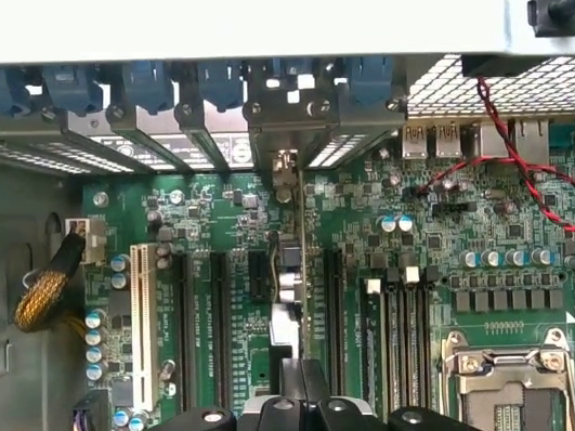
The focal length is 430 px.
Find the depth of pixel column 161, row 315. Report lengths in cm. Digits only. 23.1
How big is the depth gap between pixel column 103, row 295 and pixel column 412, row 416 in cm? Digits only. 13.3
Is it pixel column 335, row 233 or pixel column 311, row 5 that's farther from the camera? pixel column 335, row 233
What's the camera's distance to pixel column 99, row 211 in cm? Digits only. 23.0
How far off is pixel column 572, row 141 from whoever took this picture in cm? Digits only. 24.0
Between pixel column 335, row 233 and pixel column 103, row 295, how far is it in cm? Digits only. 13.2
